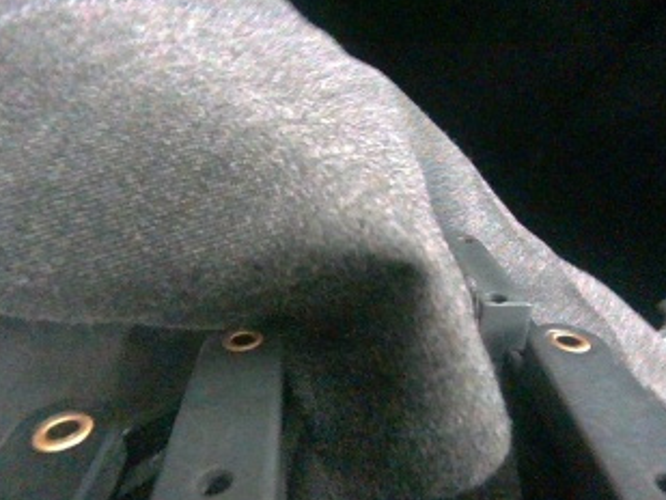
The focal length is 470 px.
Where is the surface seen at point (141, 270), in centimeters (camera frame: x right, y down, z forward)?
(-2.9, 0.3, 7.2)

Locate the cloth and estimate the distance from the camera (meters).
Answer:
(201,156), 0.070 meters

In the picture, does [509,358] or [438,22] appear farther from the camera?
[438,22]

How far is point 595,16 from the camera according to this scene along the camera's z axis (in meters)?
0.88

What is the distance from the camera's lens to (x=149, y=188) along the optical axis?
69mm

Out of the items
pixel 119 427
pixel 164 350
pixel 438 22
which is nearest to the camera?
pixel 119 427

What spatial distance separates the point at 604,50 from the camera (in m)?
0.92

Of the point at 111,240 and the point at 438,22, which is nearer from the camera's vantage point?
the point at 111,240

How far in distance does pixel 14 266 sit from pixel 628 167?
117.2cm

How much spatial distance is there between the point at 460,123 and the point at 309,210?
105.0 cm

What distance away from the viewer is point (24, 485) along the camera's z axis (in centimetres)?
5.2

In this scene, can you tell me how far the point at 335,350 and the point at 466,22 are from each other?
993 millimetres

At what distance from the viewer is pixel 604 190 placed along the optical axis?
1044mm

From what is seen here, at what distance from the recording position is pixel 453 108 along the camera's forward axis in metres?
1.02

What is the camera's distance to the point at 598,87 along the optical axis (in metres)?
0.95

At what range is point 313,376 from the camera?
0.08 meters

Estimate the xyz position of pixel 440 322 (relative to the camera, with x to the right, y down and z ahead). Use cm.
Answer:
(1.6, 1.1, 7.0)

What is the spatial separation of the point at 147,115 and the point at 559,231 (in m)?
1.20
